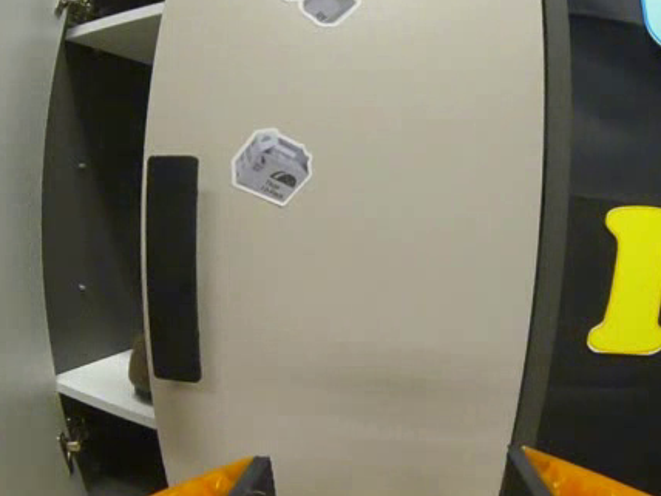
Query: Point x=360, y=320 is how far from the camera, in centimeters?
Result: 28.4
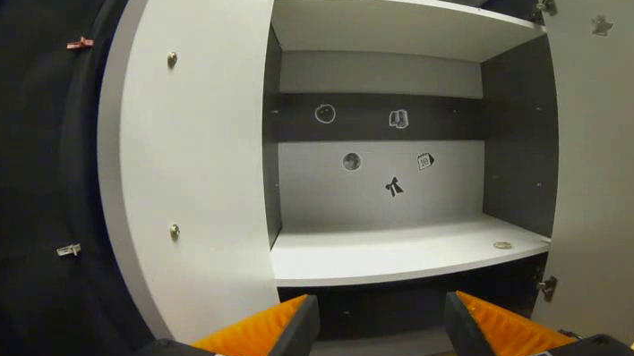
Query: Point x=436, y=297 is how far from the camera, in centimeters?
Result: 56.6
